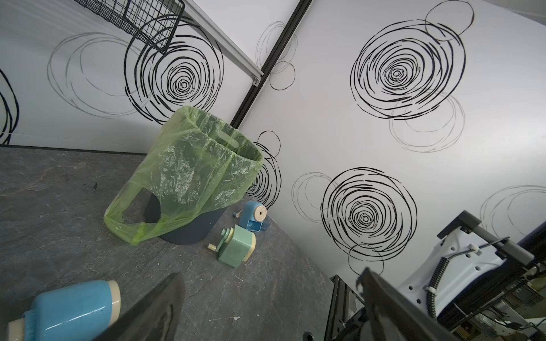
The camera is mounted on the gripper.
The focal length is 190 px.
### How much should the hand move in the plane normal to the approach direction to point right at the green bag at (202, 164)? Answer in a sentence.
Go 11.9 centimetres left and 4.8 centimetres down.

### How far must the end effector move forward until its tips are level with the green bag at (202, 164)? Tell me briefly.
Looks like 23.6 centimetres.

